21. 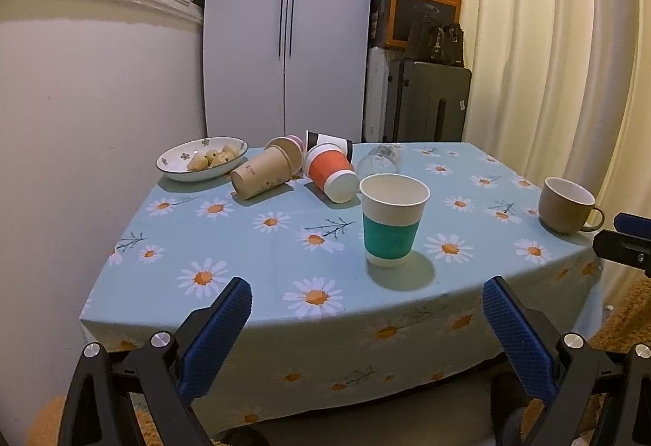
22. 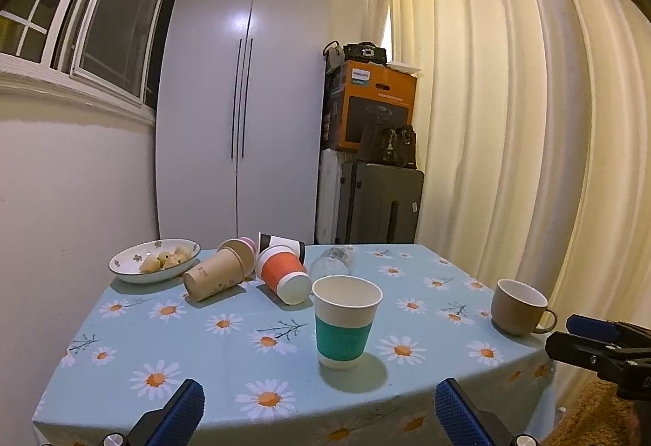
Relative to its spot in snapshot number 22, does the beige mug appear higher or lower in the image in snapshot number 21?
higher
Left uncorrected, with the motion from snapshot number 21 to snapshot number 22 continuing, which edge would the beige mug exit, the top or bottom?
bottom
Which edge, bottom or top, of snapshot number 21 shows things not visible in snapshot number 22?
bottom
